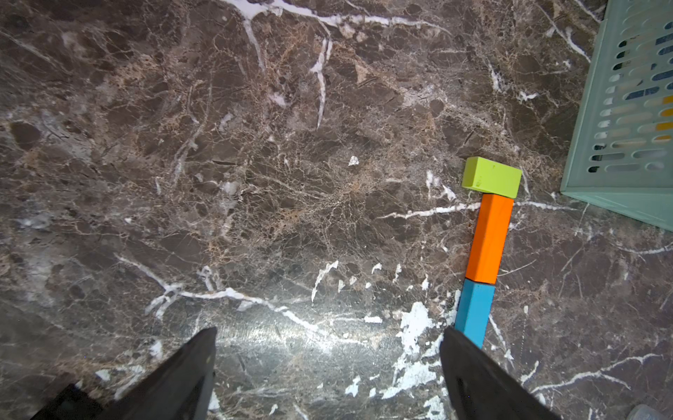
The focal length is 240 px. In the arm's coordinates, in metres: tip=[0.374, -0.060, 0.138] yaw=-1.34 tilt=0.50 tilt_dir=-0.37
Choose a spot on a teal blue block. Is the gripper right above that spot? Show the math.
Teal blue block: at (477, 293)
Spot straight below the gripper: (289, 261)
Gap right in the image ≈ 0.200 m
Gap up in the image ≈ -0.045 m
Image right, in the arm's axes = (cos(yaw), sin(yaw)) = (cos(-1.34), sin(-1.34)) = (0.229, -0.973)
Image up, in the arm's axes = (-sin(yaw), cos(yaw)) = (0.973, 0.229)
Move = gap right × image right + gap up × image up = 0.200 × (0.229, -0.973) + (-0.045) × (0.973, 0.229) = (0.002, -0.205) m
Goal = tip + move = (0.374, -0.060) + (0.002, -0.205) = (0.376, -0.265) m
Length of the move = √(0.002² + (-0.205)²) = 0.205 m
Lined up (within 0.02 m)? 0.205 ≥ 0.02, so no
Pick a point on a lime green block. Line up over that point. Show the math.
Lime green block: at (491, 177)
Spot straight below the gripper: (289, 261)
Gap right in the image ≈ 0.208 m
Gap up in the image ≈ 0.072 m
Image right, in the arm's axes = (cos(yaw), sin(yaw)) = (cos(-1.34), sin(-1.34)) = (0.229, -0.973)
Image up, in the arm's axes = (-sin(yaw), cos(yaw)) = (0.973, 0.229)
Move = gap right × image right + gap up × image up = 0.208 × (0.229, -0.973) + 0.072 × (0.973, 0.229) = (0.118, -0.186) m
Goal = tip + move = (0.374, -0.060) + (0.118, -0.186) = (0.492, -0.246) m
Length of the move = √(0.118² + (-0.186)²) = 0.220 m
Lined up to begin with (within 0.02 m)? 0.220 ≥ 0.02, so no
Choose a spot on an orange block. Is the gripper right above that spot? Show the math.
Orange block: at (496, 204)
Spot straight below the gripper: (289, 261)
Gap right in the image ≈ 0.216 m
Gap up in the image ≈ 0.045 m
Image right, in the arm's axes = (cos(yaw), sin(yaw)) = (cos(-1.34), sin(-1.34)) = (0.229, -0.973)
Image up, in the arm's axes = (-sin(yaw), cos(yaw)) = (0.973, 0.229)
Move = gap right × image right + gap up × image up = 0.216 × (0.229, -0.973) + 0.045 × (0.973, 0.229) = (0.093, -0.200) m
Goal = tip + move = (0.374, -0.060) + (0.093, -0.200) = (0.467, -0.260) m
Length of the move = √(0.093² + (-0.200)²) = 0.221 m
Lined up (within 0.02 m)? 0.221 ≥ 0.02, so no
